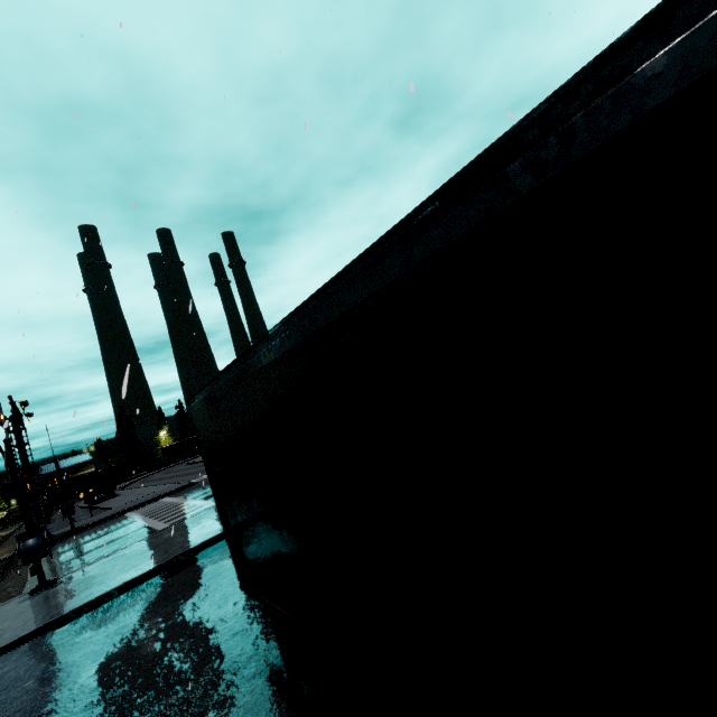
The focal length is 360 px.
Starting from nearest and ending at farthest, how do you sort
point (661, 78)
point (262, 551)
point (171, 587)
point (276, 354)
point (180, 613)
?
point (661, 78)
point (276, 354)
point (262, 551)
point (180, 613)
point (171, 587)

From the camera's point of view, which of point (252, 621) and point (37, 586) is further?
point (37, 586)

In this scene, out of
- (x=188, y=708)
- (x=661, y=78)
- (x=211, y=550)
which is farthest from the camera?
(x=211, y=550)

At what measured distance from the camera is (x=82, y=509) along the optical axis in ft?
157

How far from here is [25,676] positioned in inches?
261

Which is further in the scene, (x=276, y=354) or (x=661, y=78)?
(x=276, y=354)

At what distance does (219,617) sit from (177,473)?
52759 millimetres

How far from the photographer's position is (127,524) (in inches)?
824

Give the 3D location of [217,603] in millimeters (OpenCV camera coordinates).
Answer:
(-2997, 5217, 7641)

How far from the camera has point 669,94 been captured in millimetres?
940

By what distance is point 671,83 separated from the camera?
0.93 metres

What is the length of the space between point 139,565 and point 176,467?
226ft

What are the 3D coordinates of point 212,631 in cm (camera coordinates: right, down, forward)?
(-269, 503, 661)

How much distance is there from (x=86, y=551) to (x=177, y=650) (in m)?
14.9

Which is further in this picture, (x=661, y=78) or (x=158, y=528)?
(x=158, y=528)

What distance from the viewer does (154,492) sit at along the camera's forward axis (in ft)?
106

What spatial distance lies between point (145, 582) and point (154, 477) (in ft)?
199

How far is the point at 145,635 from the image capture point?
715 cm

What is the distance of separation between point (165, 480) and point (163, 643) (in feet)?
155

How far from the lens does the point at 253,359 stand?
3.23 meters

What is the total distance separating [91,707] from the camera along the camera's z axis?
5402mm

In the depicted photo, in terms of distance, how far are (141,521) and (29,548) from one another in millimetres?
9463

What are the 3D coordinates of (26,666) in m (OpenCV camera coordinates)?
(-6.52, 6.04, 7.04)
